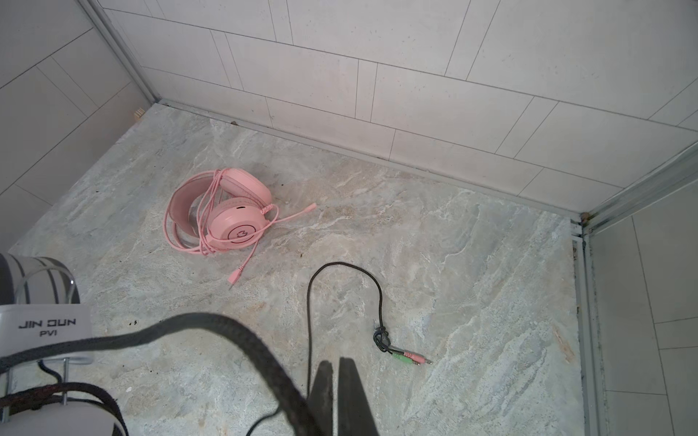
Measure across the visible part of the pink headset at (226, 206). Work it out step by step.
True size ≈ 19.6 cm
Endpoints: (196, 174), (258, 240)
Size in pixels = √((258 − 196)² + (240 − 174)²) = 91 px
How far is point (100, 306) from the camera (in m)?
0.463
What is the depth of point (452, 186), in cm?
56.8
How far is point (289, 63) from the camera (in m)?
0.520
